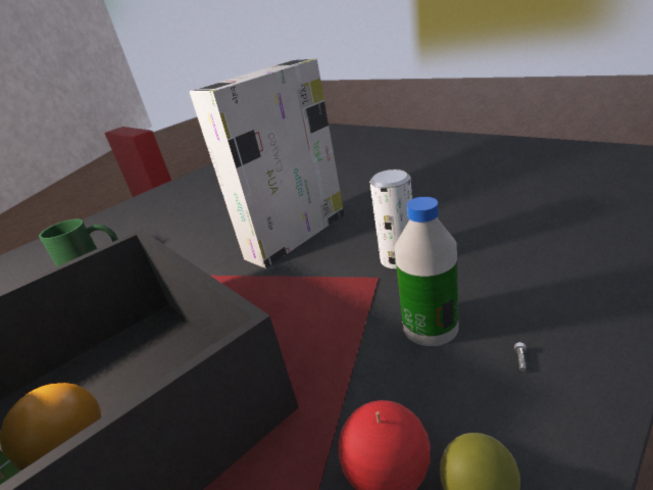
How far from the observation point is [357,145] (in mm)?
1119

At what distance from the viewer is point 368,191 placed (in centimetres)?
85.5

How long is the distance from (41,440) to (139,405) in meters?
0.138

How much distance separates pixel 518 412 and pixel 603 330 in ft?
0.489

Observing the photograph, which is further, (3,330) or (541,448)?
(3,330)

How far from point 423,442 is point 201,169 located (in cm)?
100.6

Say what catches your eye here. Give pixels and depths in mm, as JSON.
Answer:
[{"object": "bottle", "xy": [428, 276], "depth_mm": 420}, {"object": "can", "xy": [390, 210], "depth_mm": 552}, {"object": "box", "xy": [271, 156], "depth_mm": 628}]

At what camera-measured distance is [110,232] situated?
0.740m

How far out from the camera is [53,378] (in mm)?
530

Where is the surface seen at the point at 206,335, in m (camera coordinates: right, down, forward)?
(-0.149, 0.112, 0.536)

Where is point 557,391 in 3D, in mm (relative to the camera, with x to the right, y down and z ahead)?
(216, 136, 391)

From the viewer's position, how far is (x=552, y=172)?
0.785 metres

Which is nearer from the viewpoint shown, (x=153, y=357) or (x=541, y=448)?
(x=541, y=448)

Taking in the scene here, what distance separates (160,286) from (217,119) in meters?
0.243

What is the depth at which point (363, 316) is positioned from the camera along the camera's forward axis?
1.730 feet

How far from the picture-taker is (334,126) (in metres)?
1.324

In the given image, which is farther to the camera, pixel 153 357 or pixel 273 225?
pixel 273 225

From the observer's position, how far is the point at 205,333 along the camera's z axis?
535 mm
